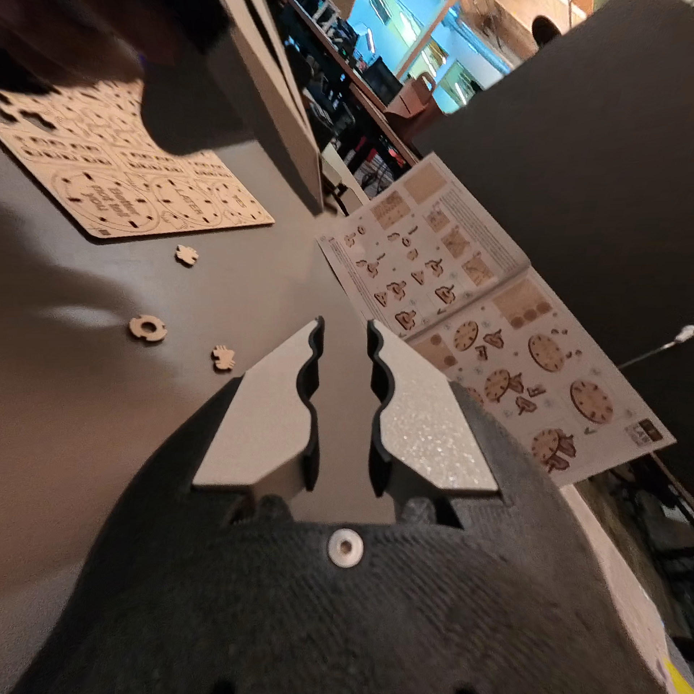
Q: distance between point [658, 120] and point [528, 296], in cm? roughly 21.7 cm
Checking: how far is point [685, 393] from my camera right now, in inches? The depth is 9.6 in.
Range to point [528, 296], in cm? Roughly 27.7 cm.
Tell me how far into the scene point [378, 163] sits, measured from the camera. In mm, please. About 3829 mm.
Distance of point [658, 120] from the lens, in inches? Around 11.2 in.
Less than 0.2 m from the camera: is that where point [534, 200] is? no
